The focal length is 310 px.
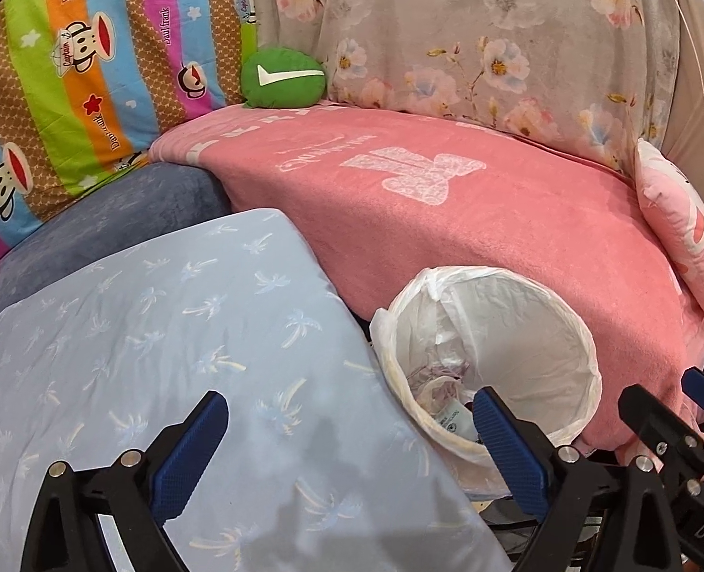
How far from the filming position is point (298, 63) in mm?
1016

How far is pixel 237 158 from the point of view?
62.9 centimetres

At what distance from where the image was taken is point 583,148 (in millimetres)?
660

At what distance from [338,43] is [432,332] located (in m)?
1.126

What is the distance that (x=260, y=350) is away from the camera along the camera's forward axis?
11.48 inches

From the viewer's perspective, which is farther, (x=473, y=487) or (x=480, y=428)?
(x=473, y=487)

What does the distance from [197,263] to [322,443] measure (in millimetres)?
307

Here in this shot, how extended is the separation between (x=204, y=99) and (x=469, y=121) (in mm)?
960

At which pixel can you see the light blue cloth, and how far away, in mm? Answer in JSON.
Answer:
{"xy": [167, 377], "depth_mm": 261}

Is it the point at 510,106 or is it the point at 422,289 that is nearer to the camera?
the point at 422,289

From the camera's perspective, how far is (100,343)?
286mm

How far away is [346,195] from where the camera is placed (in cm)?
47.3

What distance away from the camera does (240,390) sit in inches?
10.09

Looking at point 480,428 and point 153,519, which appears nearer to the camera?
point 153,519

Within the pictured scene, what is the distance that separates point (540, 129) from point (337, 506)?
1025 millimetres

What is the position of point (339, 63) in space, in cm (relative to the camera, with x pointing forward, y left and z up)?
(96.6, 4.5, 85.9)

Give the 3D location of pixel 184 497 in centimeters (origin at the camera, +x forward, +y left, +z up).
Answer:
(6.5, 5.0, -6.1)

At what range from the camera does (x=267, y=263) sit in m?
0.396
